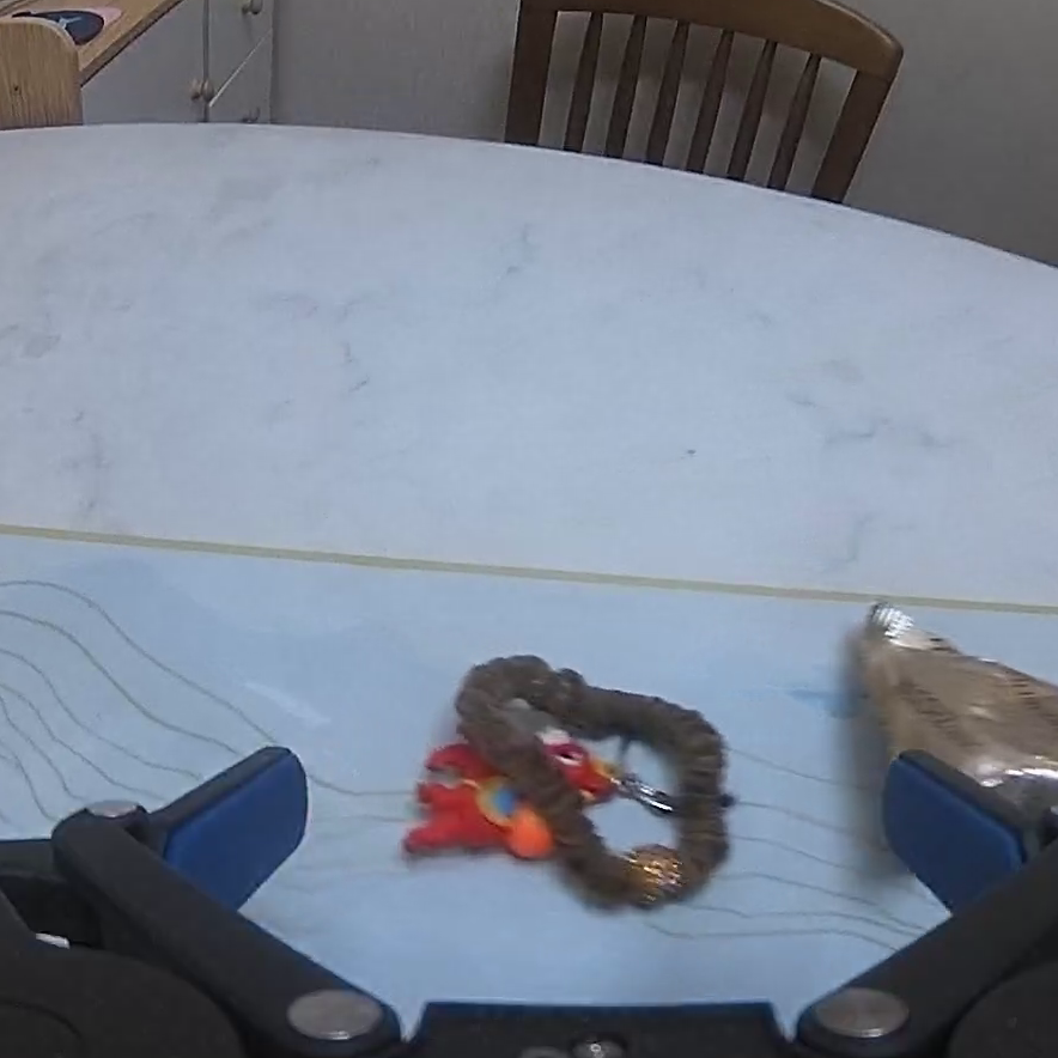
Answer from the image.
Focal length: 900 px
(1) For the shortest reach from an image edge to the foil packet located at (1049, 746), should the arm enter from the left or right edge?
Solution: right
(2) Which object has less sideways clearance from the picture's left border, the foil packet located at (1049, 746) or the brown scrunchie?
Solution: the brown scrunchie
